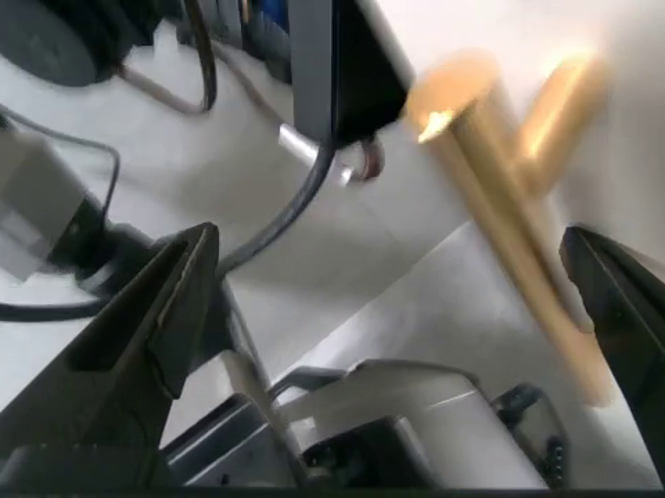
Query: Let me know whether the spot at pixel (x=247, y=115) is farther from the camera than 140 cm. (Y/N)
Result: N
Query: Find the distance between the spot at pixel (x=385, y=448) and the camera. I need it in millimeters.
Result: I'd say 559 mm.
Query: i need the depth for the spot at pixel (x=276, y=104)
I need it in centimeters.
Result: That's 61.6 cm.
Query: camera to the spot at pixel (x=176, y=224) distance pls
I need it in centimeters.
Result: About 69.8 cm from the camera.
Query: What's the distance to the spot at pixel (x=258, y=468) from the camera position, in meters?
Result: Close to 0.394 m.
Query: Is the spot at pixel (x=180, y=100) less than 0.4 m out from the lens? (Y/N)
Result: N
